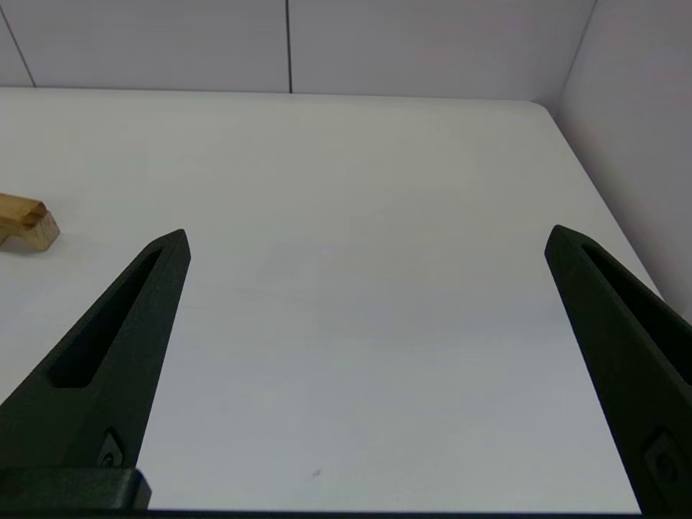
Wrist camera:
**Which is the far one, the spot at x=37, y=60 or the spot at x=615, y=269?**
The spot at x=37, y=60, I'd say.

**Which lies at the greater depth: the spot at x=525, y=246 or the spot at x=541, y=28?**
the spot at x=541, y=28

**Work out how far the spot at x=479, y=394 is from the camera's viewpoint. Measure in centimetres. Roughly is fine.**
I'd say 33 cm.

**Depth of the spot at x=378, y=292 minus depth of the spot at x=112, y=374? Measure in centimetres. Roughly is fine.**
Roughly 32 cm farther from the camera.

